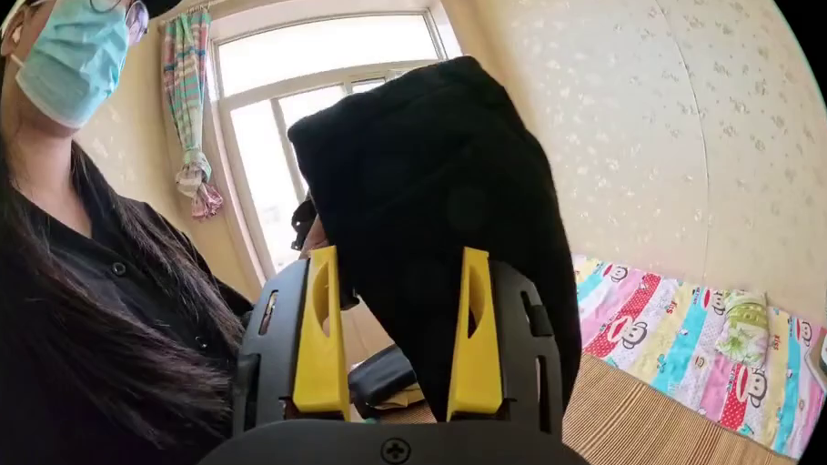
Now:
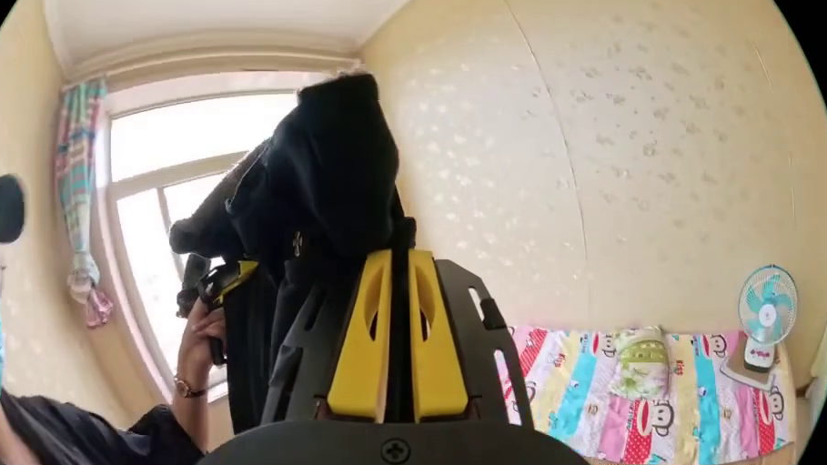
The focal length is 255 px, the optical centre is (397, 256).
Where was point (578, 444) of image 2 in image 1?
[682, 393]
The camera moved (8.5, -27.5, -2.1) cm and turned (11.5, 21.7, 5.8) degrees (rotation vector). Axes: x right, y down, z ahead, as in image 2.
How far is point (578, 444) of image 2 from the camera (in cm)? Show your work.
In image 1: (682, 393)
Lens distortion: too large to triangulate
Depth ~ 81.2 cm
